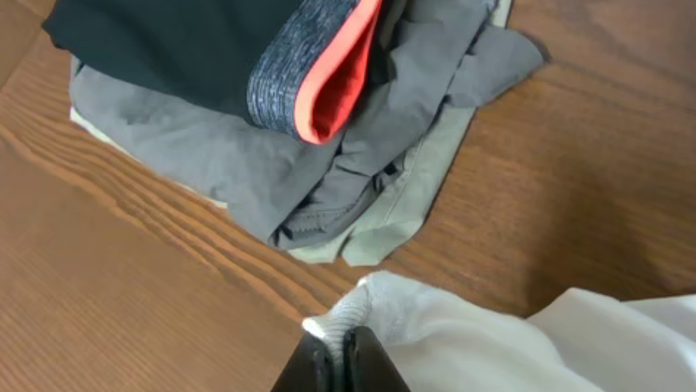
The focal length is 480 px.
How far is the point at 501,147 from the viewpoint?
289 mm

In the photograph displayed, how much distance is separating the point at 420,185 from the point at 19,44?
0.490 m

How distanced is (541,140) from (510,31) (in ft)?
0.229

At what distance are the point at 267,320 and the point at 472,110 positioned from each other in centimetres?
18.5

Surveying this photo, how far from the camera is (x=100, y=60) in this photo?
315 mm

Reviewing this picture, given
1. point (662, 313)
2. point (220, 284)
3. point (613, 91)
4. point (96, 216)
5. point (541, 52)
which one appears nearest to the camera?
point (662, 313)

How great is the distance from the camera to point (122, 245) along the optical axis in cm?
37.2

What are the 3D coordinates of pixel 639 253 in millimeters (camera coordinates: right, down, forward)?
(149, 29, 245)

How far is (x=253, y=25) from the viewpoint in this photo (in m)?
0.265

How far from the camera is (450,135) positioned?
29.3 cm

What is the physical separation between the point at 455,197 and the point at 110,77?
10.18 inches

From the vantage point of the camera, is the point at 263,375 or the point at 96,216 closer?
the point at 263,375

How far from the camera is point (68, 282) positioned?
0.381m

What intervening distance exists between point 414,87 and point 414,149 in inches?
1.45

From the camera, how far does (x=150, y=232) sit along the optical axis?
14.41 inches

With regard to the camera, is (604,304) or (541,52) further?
(541,52)

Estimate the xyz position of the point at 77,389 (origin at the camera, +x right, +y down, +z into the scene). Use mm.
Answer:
(-196, 140, 343)

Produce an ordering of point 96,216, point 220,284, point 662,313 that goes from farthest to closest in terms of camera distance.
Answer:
point 96,216, point 220,284, point 662,313

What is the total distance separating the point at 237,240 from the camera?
0.335m

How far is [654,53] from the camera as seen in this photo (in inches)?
10.78

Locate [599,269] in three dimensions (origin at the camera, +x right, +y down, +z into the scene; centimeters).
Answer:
(13.0, 3.8, 24.9)

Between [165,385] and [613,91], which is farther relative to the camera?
[165,385]
